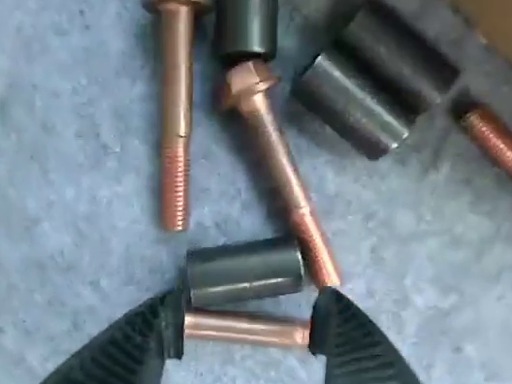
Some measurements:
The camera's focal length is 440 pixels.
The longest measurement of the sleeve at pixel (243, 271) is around 0.04 m.
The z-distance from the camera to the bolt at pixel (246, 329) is 0.14 m.
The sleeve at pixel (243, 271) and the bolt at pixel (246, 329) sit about 0.02 m from each other.
